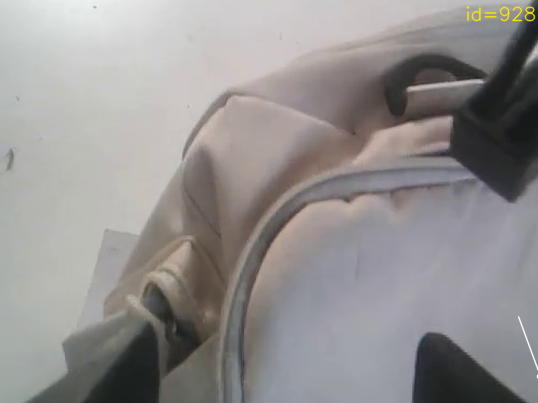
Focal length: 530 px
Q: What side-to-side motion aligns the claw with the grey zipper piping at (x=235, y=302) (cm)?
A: Left by 1.5 cm.
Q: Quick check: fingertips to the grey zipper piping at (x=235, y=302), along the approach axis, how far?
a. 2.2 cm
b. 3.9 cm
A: b
